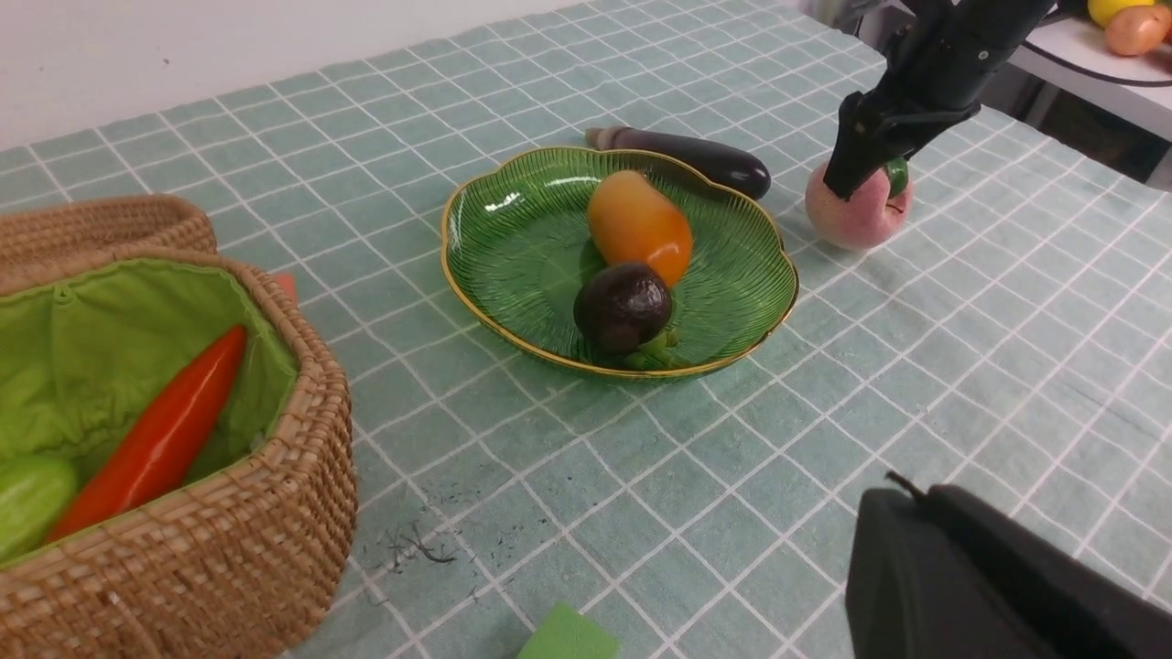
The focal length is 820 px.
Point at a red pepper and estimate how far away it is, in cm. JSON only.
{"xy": [148, 465], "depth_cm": 35.2}
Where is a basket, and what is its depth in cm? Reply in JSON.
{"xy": [201, 577], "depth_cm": 29.4}
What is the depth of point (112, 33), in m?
0.612
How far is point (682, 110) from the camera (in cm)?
77.8
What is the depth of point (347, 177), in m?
0.625
